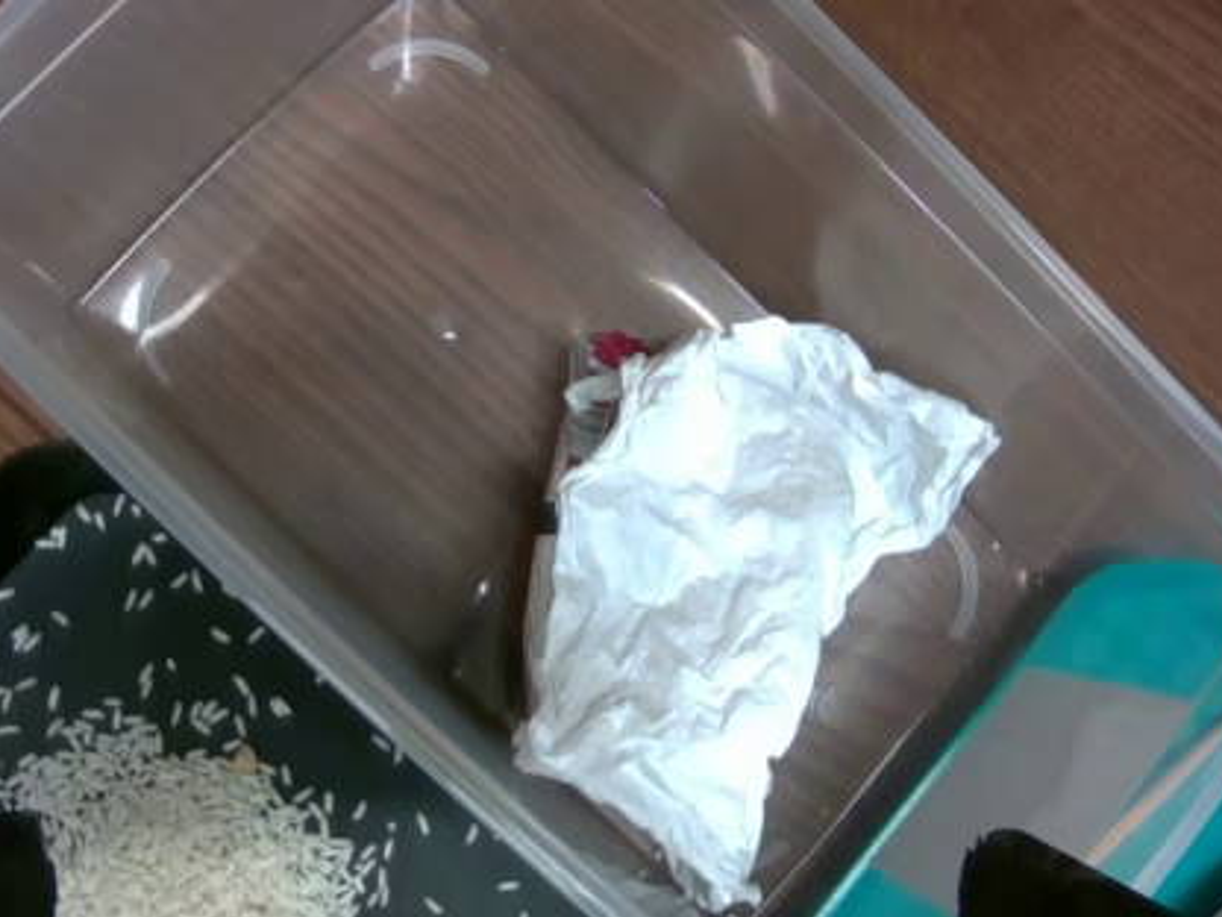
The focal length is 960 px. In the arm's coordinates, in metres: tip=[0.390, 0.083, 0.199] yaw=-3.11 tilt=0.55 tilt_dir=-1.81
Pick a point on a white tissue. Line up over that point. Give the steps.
White tissue: pixel (779, 468)
Going straight down, the gripper lands at: (421, 722)
Error right in the image ≈ 0.106 m
Error up in the image ≈ 0.065 m
Image right, in the arm's axes = (cos(yaw), sin(yaw)) = (cos(-3.11), sin(-3.11)) = (-1.000, -0.032)
Image up, in the arm's axes = (-sin(yaw), cos(yaw)) = (0.032, -1.000)
Move = error right · image right + error up · image up = 0.106 · (-1.000, -0.032) + 0.065 · (0.032, -1.000) = (-0.104, -0.068) m
Goal = tip + move = (0.390, 0.083) + (-0.104, -0.068) = (0.286, 0.015) m
Distance to move = √((-0.104)² + (-0.068)²) = 0.124 m
Lined up to begin with (within 0.02 m)? 0.124 ≥ 0.02, so no
